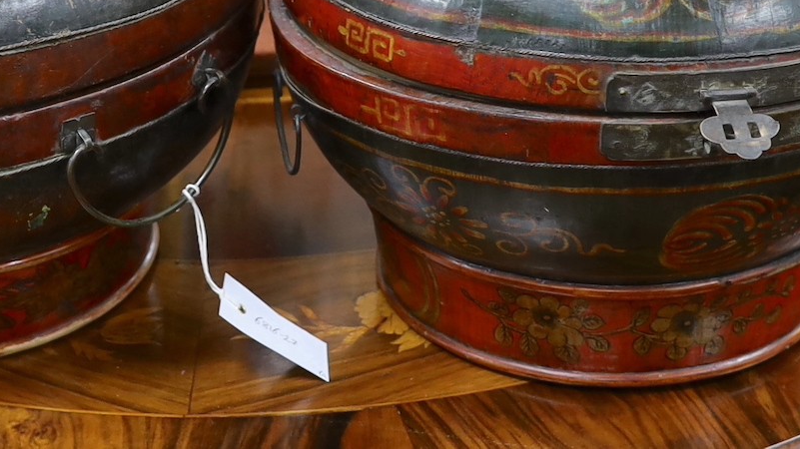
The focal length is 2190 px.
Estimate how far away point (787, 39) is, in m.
1.008
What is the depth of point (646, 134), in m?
1.012
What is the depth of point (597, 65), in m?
1.006
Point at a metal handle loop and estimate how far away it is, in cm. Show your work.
Pixel: (197, 184)
Edges: (81, 205), (236, 114)
Size in the image = sqrt((236 - 81)^2 + (205 - 114)^2) = 180 px
Physical size ≈ 8.9 cm
Distance from the camera = focal length * physical size / size in the image = 2190 * 8.9 / 180 = 108.3 cm
